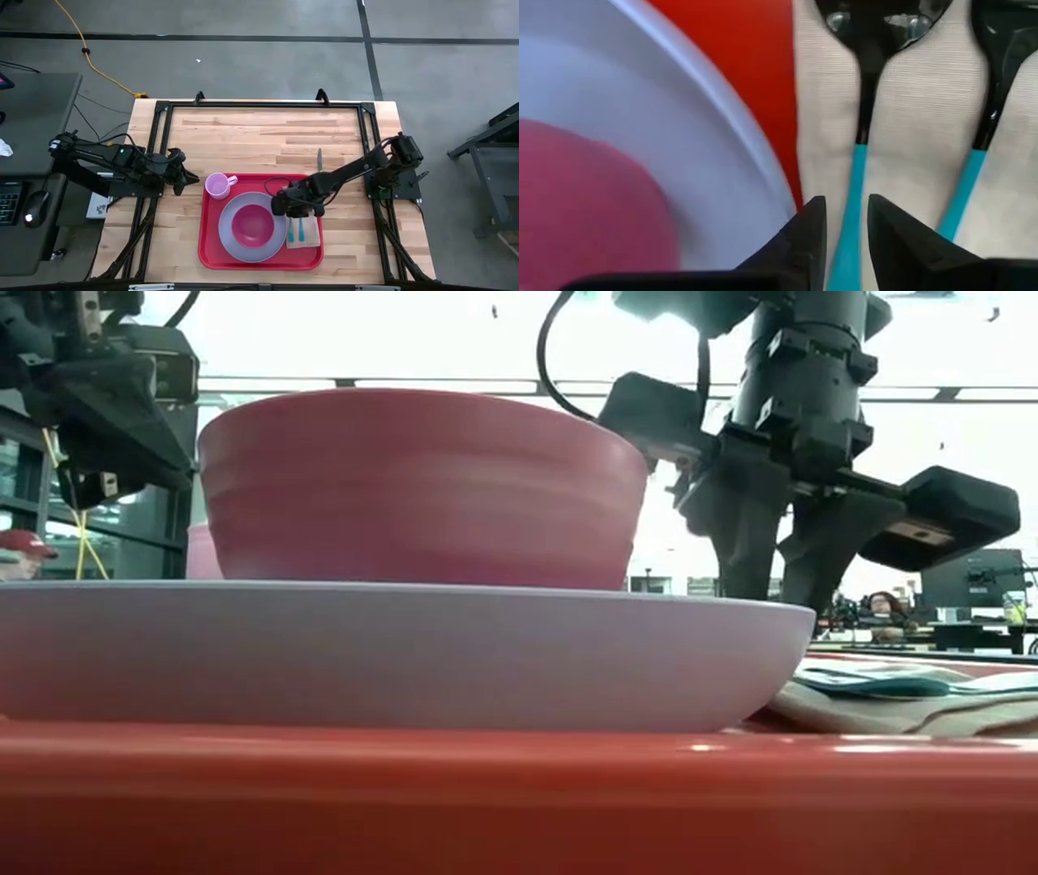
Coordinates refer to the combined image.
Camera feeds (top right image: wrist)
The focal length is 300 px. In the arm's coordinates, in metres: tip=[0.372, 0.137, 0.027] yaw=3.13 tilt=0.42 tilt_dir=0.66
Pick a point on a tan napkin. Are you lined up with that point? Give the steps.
Tan napkin: pixel (912, 128)
Spot straight below the gripper: (852, 189)
Error right in the image ~ 0.017 m
Error up in the image ~ 0.027 m
Image right, in the arm's axes = (cos(yaw), sin(yaw)) = (cos(3.13), sin(3.13)) = (-1.000, 0.012)
Image up, in the arm's axes = (-sin(yaw), cos(yaw)) = (-0.012, -1.000)
Move = error right * image right + error up * image up = 0.017 * (-1.000, 0.012) + 0.027 * (-0.012, -1.000) = (-0.017, -0.027) m
Goal = tip + move = (0.372, 0.137) + (-0.017, -0.027) = (0.355, 0.110) m
Length of the move = sqrt((-0.017)**2 + (-0.027)**2) = 0.032 m
Lined up (within 0.02 m)? 0.032 >= 0.02, so no
